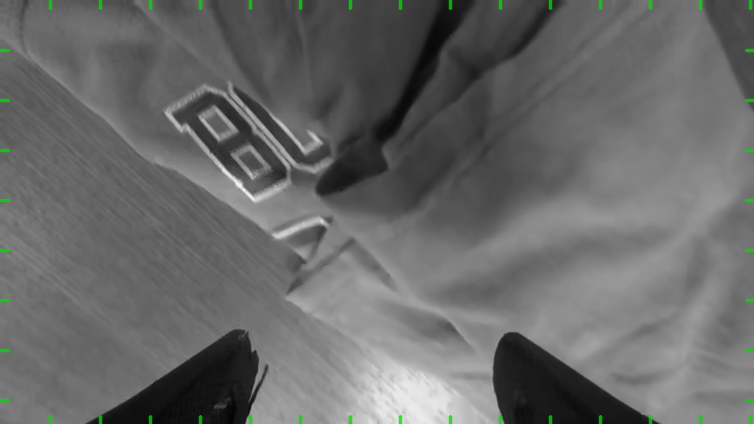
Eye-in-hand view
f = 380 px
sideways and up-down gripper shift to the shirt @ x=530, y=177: Right 1.9 inches, up 1.3 inches.
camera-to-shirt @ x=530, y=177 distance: 4.6 inches.
